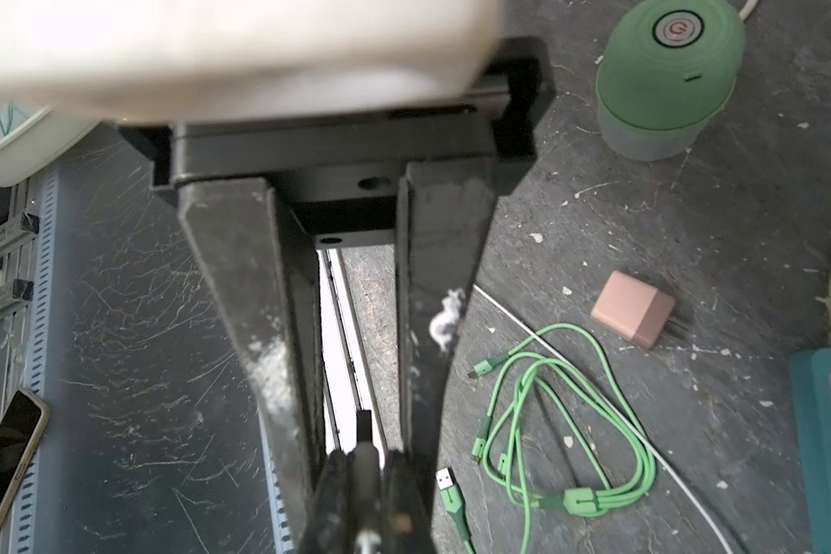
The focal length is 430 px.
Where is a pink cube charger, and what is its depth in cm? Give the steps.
Position in the image: (634, 316)
Endpoints: (619, 335), (647, 283)
Size in pixels = sqrt((647 - 619)**2 + (335 - 283)**2) = 59 px
Physical size ~ 4.2 cm
Distance from the camera = focal length * physical size / size in pixels = 430 * 4.2 / 59 = 30.6 cm
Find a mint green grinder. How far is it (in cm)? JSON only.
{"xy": [671, 64], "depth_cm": 28.5}
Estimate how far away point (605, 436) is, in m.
0.330
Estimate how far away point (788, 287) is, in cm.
31.4
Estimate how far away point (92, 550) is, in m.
0.481
